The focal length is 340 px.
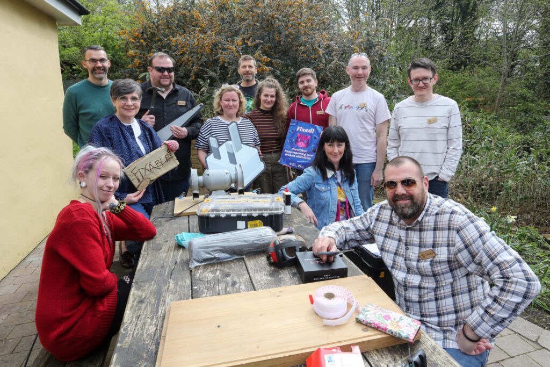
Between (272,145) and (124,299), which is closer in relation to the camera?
(124,299)

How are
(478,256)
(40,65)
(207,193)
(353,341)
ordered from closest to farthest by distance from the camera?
(353,341) < (478,256) < (207,193) < (40,65)

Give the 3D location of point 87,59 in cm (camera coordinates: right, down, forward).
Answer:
(-190, -126, 347)

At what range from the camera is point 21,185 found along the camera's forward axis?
4055mm

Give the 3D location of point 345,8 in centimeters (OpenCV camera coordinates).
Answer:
(217, -536, 1053)

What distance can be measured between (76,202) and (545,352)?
10.2 ft

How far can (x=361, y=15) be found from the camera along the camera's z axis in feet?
33.0

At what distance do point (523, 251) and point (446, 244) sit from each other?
289 cm

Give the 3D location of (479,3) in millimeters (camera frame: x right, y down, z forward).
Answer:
(5621, -4948, 9430)

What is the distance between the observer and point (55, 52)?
5.26 meters

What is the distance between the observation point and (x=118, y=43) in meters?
9.61

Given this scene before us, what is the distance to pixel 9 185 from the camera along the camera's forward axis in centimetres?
380

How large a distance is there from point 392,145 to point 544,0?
7.71 meters

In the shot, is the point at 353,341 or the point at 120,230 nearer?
the point at 353,341

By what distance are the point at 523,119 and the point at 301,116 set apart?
7.02 meters

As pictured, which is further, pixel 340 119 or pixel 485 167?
pixel 485 167

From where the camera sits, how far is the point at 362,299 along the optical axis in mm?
1333

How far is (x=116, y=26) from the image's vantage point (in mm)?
10789

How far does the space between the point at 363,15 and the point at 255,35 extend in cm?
365

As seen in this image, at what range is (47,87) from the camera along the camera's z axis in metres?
4.95

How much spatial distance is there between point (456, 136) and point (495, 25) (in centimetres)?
891

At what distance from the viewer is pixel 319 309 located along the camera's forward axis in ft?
3.99

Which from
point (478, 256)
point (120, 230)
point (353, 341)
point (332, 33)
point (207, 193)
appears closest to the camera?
point (353, 341)
